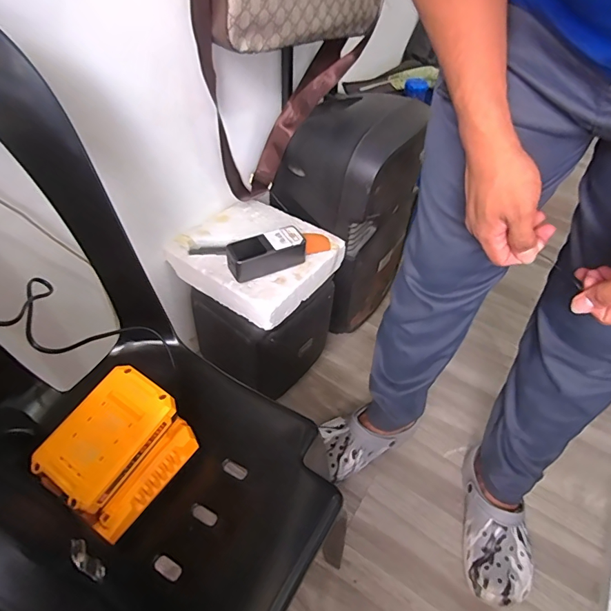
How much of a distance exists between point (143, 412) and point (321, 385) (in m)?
0.61

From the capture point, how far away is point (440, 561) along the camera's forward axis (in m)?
0.73

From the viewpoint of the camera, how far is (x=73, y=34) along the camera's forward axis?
0.48 m

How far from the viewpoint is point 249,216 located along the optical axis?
2.727 ft

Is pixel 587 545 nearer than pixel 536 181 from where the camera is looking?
No

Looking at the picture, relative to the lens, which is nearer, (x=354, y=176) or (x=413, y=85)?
(x=354, y=176)

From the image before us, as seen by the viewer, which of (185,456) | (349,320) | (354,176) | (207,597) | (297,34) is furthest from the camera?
(349,320)

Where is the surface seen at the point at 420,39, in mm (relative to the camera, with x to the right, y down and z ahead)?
(328, -759, 1203)

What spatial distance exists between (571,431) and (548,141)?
464mm

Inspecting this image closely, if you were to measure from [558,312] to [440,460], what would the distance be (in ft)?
1.39

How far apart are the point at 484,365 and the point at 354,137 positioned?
2.104ft

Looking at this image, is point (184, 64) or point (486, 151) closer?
point (486, 151)

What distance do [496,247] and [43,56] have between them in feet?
1.74

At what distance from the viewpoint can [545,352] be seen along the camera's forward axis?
58.3 cm

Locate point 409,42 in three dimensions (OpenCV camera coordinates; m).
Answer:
(0.297, -0.753, 1.205)

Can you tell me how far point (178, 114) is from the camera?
2.154 ft

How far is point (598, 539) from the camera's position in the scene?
77.0cm

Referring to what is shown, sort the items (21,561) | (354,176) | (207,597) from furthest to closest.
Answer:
(354,176), (207,597), (21,561)

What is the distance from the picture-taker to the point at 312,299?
0.80 m

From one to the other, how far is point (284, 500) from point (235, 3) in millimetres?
580

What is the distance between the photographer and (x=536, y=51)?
0.38 metres

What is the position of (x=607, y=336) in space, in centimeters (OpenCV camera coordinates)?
(36.3, 3.7, 50.7)

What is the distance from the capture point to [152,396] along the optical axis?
390 millimetres
